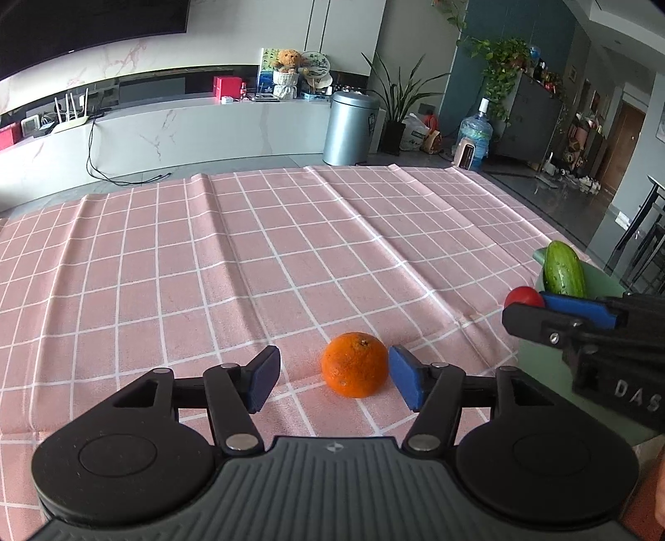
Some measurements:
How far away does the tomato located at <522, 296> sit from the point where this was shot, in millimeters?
around 151 millimeters
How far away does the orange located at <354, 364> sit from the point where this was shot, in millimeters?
around 182 millimeters
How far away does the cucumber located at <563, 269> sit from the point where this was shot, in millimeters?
around 188 millimeters
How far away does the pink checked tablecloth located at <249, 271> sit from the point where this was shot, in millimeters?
around 275 millimeters
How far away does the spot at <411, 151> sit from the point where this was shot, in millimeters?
around 2131 millimeters
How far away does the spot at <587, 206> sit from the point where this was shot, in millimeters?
around 2574 millimeters
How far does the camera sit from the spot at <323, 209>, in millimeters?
around 381 millimeters
